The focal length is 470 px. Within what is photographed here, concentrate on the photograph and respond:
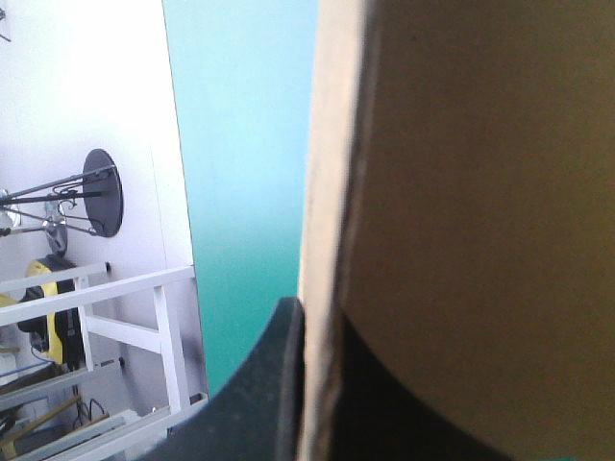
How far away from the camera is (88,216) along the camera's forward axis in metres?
2.861

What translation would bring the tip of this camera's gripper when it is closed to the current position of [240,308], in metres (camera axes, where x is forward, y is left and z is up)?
(0.326, 0.061, -0.064)

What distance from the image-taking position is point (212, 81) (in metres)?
0.433

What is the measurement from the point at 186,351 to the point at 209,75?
200.2cm

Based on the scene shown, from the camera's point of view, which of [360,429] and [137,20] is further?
[137,20]

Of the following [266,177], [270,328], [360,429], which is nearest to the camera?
[360,429]

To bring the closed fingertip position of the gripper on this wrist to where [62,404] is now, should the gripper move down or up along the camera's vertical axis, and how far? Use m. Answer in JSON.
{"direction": "down", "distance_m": 1.339}

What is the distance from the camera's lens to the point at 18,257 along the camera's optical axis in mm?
4001

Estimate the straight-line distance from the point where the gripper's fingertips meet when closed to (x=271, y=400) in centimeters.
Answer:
4.7

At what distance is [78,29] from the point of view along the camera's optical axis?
8.586ft

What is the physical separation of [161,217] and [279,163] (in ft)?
6.471

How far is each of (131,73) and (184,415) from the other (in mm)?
1593

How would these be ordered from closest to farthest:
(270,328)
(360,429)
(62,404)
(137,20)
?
(360,429) → (270,328) → (137,20) → (62,404)

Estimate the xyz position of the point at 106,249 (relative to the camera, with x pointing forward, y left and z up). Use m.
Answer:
(2.767, 1.143, -0.246)

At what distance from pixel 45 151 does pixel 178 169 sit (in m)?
1.668

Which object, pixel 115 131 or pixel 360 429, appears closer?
pixel 360 429

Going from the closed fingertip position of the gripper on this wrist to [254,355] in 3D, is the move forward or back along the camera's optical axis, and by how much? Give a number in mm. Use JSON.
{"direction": "back", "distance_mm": 32}

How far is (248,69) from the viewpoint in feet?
1.281

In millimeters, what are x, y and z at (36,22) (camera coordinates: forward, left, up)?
(3062, 1700, 1178)

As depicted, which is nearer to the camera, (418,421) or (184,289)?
(418,421)

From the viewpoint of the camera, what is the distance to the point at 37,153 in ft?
10.975

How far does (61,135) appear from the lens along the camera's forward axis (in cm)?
299.1

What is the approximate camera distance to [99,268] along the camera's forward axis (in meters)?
2.816

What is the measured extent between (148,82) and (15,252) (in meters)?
2.725

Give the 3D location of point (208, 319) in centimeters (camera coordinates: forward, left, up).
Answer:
(49.3, 9.9, -11.7)

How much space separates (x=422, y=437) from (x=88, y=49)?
2.875 meters

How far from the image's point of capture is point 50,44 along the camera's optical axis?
2.943 m
